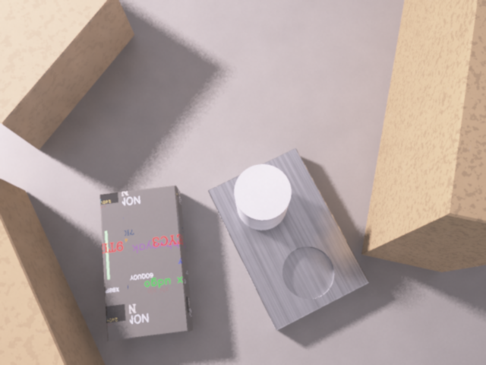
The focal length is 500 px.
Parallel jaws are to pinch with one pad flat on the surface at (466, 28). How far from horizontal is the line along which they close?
0 degrees.
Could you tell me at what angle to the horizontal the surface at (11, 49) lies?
0 degrees.
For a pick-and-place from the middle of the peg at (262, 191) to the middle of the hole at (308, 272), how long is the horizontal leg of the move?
4.7 centimetres.
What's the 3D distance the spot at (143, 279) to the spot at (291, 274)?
8.4 centimetres.
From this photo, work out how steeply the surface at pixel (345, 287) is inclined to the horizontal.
0 degrees.
